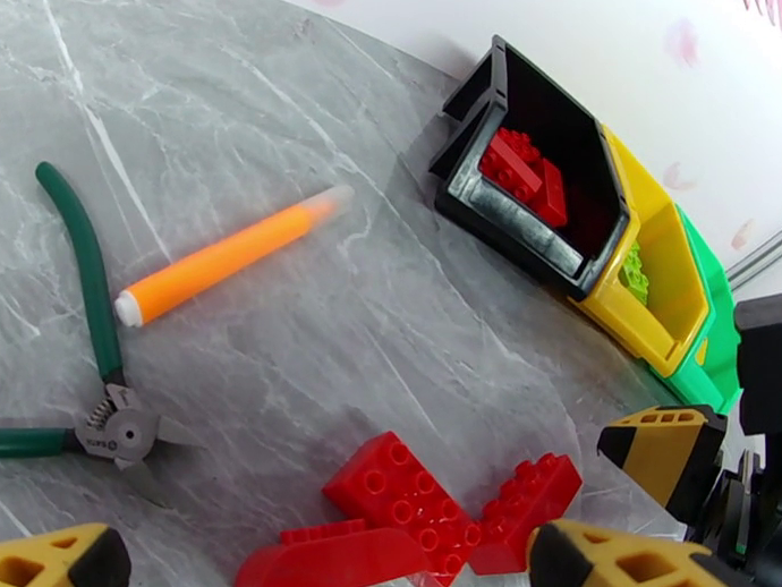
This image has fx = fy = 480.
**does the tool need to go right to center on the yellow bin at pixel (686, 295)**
Yes

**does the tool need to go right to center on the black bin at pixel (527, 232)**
Yes

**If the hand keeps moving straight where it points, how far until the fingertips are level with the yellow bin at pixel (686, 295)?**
The forward distance from the fingertips along the gripper's axis to the yellow bin at pixel (686, 295) is 0.22 meters.

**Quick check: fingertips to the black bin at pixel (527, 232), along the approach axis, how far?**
The black bin at pixel (527, 232) lies ahead of the gripper tips, along the gripper axis, by 0.20 meters.

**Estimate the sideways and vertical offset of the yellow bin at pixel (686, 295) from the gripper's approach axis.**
To line the gripper up with the yellow bin at pixel (686, 295) in its own frame, it should move 0.29 meters right and 0.04 meters down.

